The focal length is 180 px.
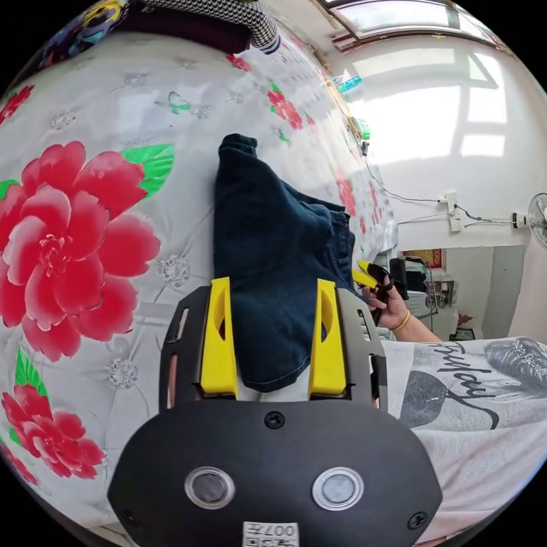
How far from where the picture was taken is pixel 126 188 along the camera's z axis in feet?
0.393

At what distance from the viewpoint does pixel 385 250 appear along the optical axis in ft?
4.009

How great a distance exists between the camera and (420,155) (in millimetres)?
937

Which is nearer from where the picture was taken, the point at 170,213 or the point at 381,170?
the point at 170,213

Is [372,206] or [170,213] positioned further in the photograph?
[372,206]

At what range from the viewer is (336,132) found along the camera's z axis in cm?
64.4

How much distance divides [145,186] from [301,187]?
0.936ft

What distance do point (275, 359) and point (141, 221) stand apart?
18.8 cm

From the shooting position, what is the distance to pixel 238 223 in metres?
0.181

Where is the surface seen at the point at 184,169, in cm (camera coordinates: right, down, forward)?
(-9.6, -11.2, 16.4)

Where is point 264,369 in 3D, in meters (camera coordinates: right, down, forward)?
(-0.010, 0.103, 0.178)

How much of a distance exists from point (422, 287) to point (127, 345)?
274.6 centimetres

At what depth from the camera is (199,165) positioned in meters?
0.178

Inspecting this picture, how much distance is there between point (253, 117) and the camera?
25.4 cm

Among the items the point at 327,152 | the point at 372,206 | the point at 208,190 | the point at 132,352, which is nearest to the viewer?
the point at 132,352

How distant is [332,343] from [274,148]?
0.336 metres

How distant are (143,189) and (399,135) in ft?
5.632

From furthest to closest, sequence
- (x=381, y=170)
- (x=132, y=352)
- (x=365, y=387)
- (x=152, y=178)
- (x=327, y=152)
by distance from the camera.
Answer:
(x=381, y=170) → (x=327, y=152) → (x=152, y=178) → (x=132, y=352) → (x=365, y=387)

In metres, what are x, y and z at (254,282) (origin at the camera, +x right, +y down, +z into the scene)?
(-0.021, 0.009, 0.192)

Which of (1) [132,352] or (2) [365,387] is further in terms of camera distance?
(1) [132,352]

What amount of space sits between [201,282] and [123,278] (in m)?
0.073

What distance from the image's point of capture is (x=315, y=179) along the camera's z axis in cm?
39.8

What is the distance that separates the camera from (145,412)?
10.1 cm
